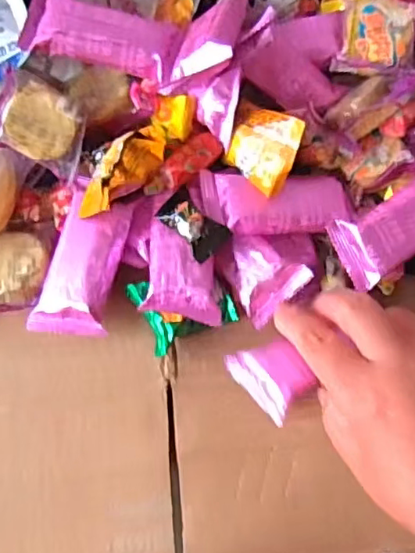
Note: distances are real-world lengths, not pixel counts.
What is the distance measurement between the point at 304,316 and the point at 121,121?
0.168m

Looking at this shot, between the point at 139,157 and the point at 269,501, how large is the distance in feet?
0.708

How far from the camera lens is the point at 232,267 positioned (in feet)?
1.123

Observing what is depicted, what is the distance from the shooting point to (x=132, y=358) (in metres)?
0.349

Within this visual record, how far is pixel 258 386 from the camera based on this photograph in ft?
1.101

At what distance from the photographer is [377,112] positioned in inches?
13.51

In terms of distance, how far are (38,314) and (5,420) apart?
0.224 ft

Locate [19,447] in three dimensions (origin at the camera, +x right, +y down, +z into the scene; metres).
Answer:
(-0.112, 0.102, 0.348)

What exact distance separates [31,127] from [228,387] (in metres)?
0.191

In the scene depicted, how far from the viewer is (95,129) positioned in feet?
1.183

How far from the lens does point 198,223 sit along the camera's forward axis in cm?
32.3

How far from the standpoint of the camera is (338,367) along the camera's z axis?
0.291m

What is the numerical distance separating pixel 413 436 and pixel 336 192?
0.500 feet

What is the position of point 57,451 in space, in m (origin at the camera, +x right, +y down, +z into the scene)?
(-0.089, 0.104, 0.346)

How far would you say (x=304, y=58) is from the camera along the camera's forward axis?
1.182 ft

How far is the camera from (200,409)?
0.346 metres

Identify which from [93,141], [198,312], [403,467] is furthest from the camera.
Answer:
[93,141]

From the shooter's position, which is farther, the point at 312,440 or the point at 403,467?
the point at 312,440

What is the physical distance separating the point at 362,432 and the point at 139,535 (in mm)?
151

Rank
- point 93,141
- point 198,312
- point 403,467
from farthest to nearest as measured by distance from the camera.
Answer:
point 93,141, point 198,312, point 403,467

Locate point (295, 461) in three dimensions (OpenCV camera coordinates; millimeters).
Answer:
(53, 111, 344)

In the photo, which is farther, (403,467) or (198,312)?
(198,312)
